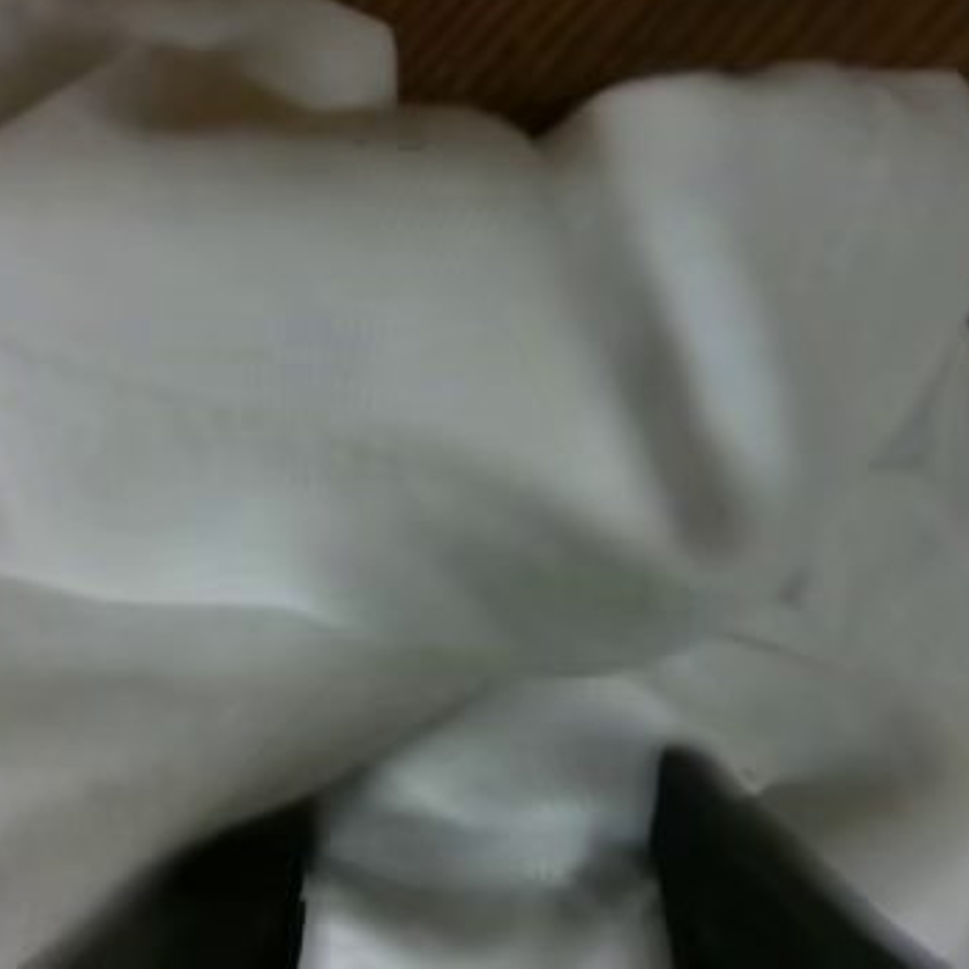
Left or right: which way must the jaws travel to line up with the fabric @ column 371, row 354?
left
